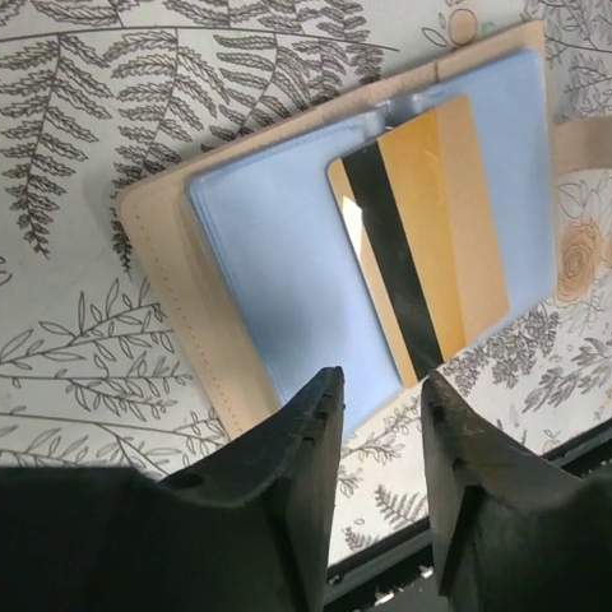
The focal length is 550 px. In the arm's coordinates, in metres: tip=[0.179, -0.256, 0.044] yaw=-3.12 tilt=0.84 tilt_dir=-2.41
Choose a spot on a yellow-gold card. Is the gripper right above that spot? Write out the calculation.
Yellow-gold card: at (409, 181)
Going straight down, the gripper lands at: (327, 350)
Offset right in the picture ≈ 0.031 m
Offset up in the picture ≈ 0.048 m
Picture right, in the arm's axes = (cos(yaw), sin(yaw)) = (cos(-3.12), sin(-3.12)) = (-1.000, -0.022)
Picture up, in the arm's axes = (-sin(yaw), cos(yaw)) = (0.022, -1.000)
Move = offset right * picture right + offset up * picture up = 0.031 * (-1.000, -0.022) + 0.048 * (0.022, -1.000) = (-0.030, -0.049) m
Goal = tip + move = (0.179, -0.256) + (-0.030, -0.049) = (0.149, -0.305) m
Length of the move = sqrt((-0.030)^2 + (-0.049)^2) = 0.057 m
Lined up (within 0.02 m)? 0.057 >= 0.02, so no
